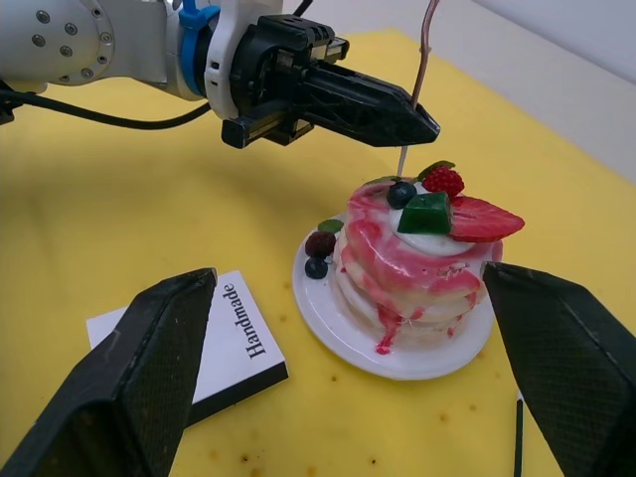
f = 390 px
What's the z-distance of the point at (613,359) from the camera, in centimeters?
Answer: 6.1 centimeters
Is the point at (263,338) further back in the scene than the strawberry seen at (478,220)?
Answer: yes
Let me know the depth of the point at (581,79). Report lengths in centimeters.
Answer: 54.1 centimeters
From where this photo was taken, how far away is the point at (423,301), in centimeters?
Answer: 18.3 centimeters
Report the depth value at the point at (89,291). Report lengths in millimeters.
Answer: 226 millimeters
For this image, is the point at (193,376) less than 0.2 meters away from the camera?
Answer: yes
